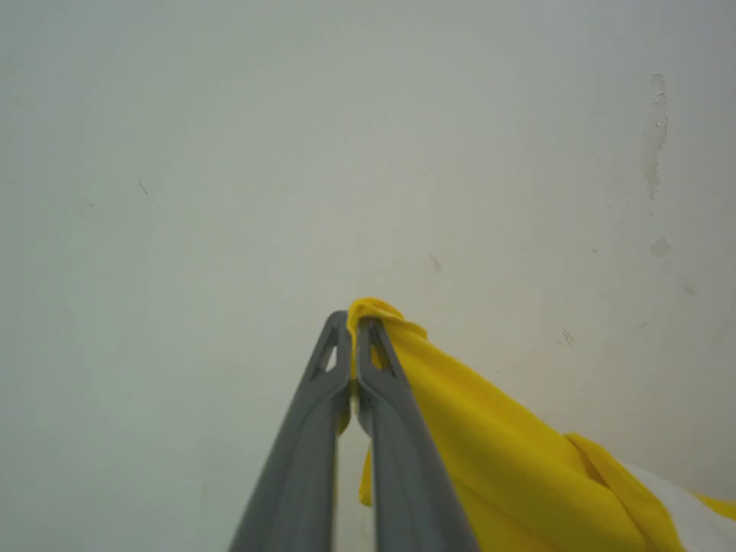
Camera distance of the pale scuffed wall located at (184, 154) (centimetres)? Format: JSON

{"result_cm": 23.9}

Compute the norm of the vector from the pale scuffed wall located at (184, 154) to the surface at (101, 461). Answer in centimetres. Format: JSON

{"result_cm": 22.4}

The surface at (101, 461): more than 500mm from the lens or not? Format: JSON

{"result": false}

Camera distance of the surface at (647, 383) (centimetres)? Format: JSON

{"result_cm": 29.0}

